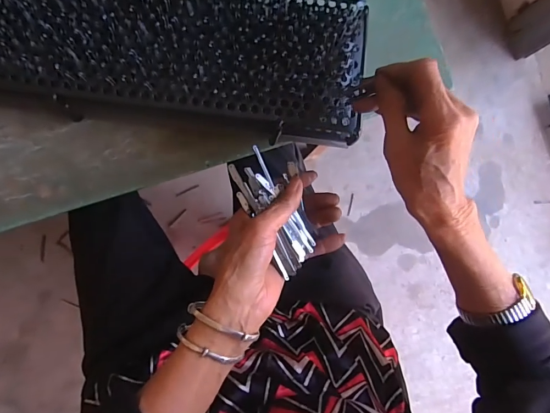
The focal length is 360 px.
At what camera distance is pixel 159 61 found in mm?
343

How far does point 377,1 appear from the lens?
1.544 feet

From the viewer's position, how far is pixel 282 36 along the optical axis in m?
0.358

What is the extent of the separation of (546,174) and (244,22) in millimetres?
1241

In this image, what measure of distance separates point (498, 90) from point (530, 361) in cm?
112.3

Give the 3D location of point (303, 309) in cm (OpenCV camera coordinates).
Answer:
(3.2, 11.7, 41.1)

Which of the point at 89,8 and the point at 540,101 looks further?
the point at 540,101

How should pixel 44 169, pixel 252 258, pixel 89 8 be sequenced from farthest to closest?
pixel 44 169
pixel 89 8
pixel 252 258

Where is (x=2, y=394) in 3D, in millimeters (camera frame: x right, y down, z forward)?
(-697, 481, 928)

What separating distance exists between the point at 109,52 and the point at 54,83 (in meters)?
0.062

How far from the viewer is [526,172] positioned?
117.7cm

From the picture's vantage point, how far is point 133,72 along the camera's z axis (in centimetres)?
34.2

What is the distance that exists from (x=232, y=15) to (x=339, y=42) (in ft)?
0.363

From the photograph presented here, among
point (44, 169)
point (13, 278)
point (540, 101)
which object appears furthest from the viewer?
point (540, 101)

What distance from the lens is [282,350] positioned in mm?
364

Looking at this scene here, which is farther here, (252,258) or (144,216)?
(144,216)

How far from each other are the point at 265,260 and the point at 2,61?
30.0cm

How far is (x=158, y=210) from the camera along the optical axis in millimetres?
1000

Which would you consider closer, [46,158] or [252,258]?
[252,258]

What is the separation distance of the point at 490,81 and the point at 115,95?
1.218 m

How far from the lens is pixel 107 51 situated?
0.339 metres

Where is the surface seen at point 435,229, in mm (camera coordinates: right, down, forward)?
(136, 19, 307)

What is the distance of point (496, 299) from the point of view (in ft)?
1.032
